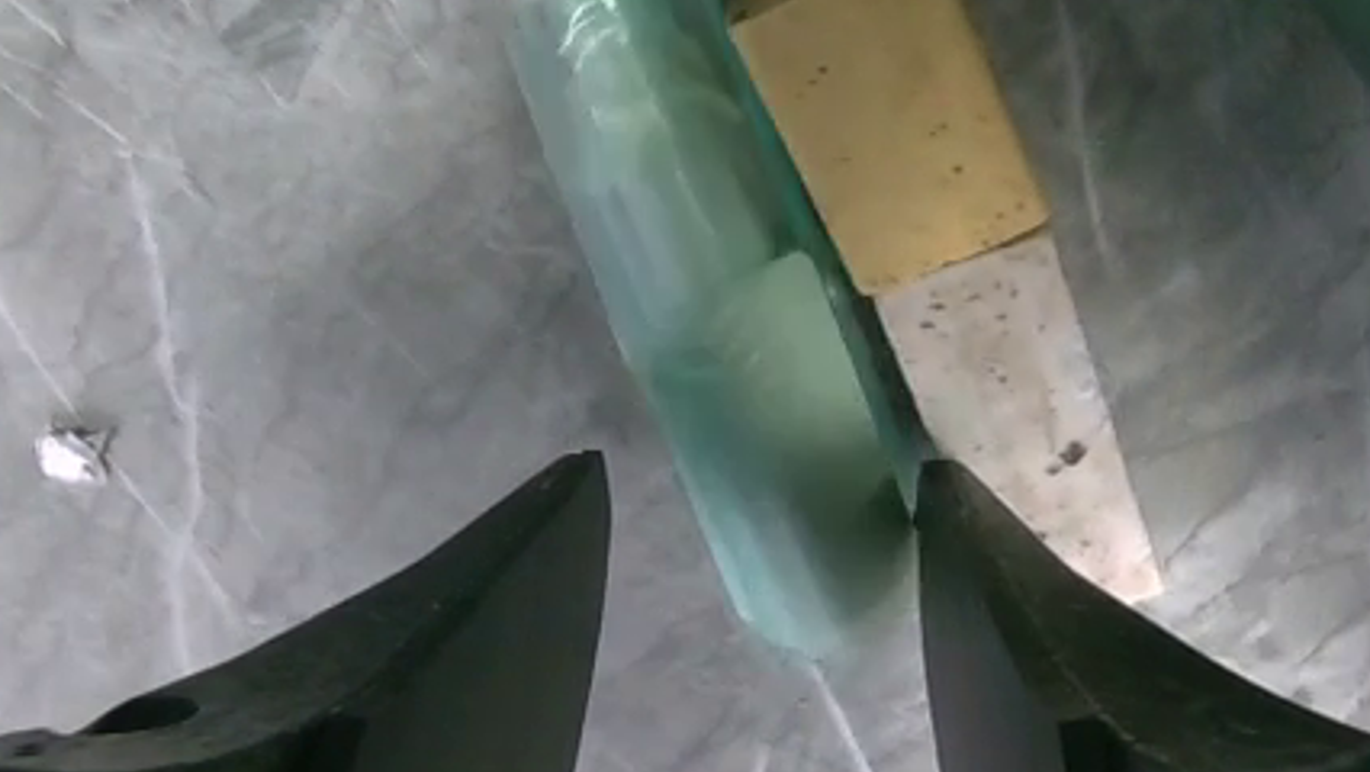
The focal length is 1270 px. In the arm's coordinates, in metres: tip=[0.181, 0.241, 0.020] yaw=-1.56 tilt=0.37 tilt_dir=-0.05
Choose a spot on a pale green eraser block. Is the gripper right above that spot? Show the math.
Pale green eraser block: at (715, 336)
Spot straight below the gripper: (754, 488)
Error right in the image ~ -0.004 m
Error up in the image ~ 0.025 m
Image right, in the arm's axes = (cos(yaw), sin(yaw)) = (cos(-1.56), sin(-1.56)) = (0.011, -1.000)
Image up, in the arm's axes = (-sin(yaw), cos(yaw)) = (1.000, 0.011)
Move = error right * image right + error up * image up = -0.004 * (0.011, -1.000) + 0.025 * (1.000, 0.011) = (0.025, 0.004) m
New position = tip + move = (0.181, 0.241) + (0.025, 0.004) = (0.206, 0.245) m
Length of the move = sqrt(0.025**2 + 0.004**2) = 0.025 m
Lined up (within 0.02 m)? 0.025 >= 0.02, so no
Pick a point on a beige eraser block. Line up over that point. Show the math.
Beige eraser block: at (885, 94)
Spot straight below the gripper: (754, 488)
Error right in the image ~ 0.014 m
Error up in the image ~ 0.049 m
Image right, in the arm's axes = (cos(yaw), sin(yaw)) = (cos(-1.56), sin(-1.56)) = (0.011, -1.000)
Image up, in the arm's axes = (-sin(yaw), cos(yaw)) = (1.000, 0.011)
Move = error right * image right + error up * image up = 0.014 * (0.011, -1.000) + 0.049 * (1.000, 0.011) = (0.049, -0.013) m
New position = tip + move = (0.181, 0.241) + (0.049, -0.013) = (0.230, 0.228) m
Length of the move = sqrt(0.049**2 + (-0.013)**2) = 0.051 m
Lined up before the move (within 0.02 m)? 0.051 >= 0.02, so no
